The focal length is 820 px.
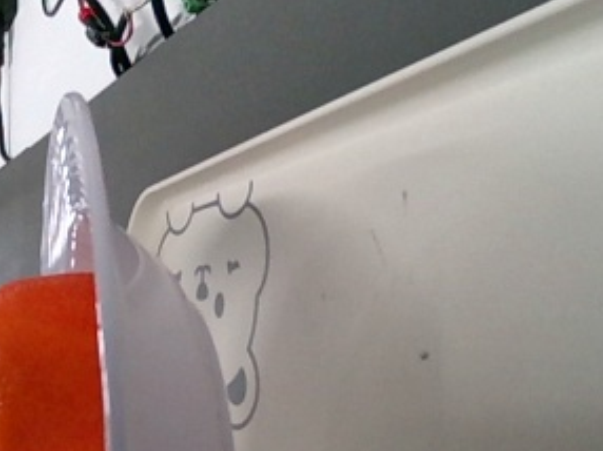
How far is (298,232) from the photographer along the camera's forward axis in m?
0.287

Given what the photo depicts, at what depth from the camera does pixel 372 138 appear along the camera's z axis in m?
0.259

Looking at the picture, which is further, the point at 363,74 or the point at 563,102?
the point at 363,74

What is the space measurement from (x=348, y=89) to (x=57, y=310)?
0.132 meters

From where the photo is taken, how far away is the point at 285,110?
311mm

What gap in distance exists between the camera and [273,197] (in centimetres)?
30.6

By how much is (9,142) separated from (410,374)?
0.650 metres

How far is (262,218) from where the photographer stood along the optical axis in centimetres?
31.0

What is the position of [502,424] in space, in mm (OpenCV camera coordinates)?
(48, 49, 203)

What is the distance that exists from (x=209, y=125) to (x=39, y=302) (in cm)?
18.2

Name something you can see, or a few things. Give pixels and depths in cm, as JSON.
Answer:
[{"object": "plate", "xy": [180, 430], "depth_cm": 14.9}, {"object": "tray", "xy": [549, 325], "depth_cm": 19.6}, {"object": "orange", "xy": [45, 388], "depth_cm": 18.4}]

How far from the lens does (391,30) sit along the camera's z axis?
0.868ft

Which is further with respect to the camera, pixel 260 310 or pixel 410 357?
pixel 260 310

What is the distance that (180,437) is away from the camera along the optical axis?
0.149 meters

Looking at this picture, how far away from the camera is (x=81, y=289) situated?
19.8cm

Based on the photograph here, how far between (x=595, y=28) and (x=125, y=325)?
0.125m

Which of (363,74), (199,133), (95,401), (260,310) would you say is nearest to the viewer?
(95,401)

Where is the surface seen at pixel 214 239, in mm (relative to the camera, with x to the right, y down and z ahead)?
(-37, 6, 344)
